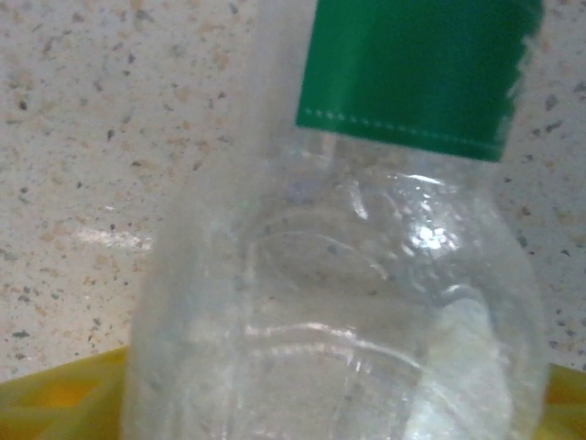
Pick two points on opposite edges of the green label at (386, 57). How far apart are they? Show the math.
Real size: about 4.5 cm
Endpoints: (310, 44), (518, 81)
Apparent size = sqrt((518 - 310)^2 + (81 - 44)^2) = 211 px
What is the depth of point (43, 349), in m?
0.114
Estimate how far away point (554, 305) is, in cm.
9.4
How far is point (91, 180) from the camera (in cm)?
9.2
